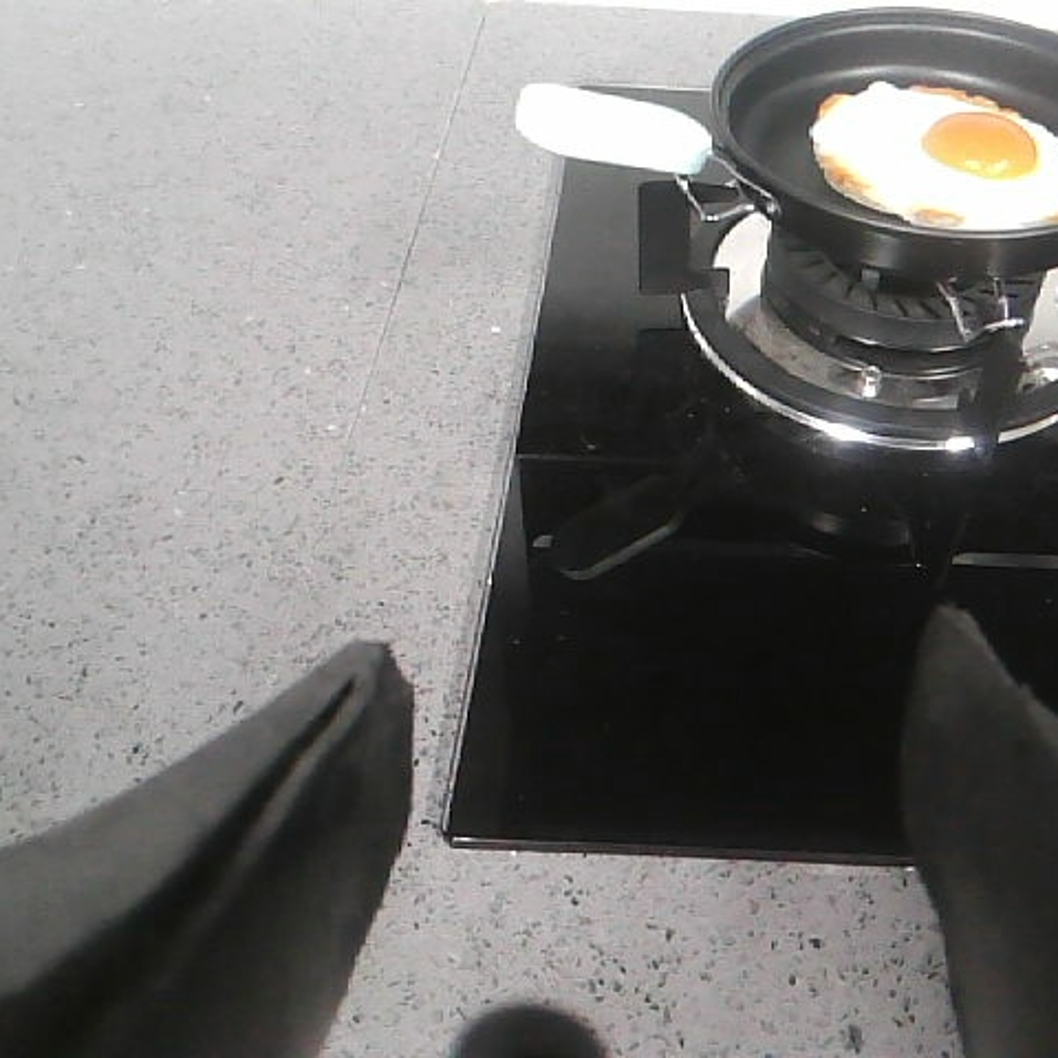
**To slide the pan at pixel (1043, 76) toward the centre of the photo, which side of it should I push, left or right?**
right

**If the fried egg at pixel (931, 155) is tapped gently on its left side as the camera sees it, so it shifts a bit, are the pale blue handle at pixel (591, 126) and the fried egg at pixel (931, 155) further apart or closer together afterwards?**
further apart

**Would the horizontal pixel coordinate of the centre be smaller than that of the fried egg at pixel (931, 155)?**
yes

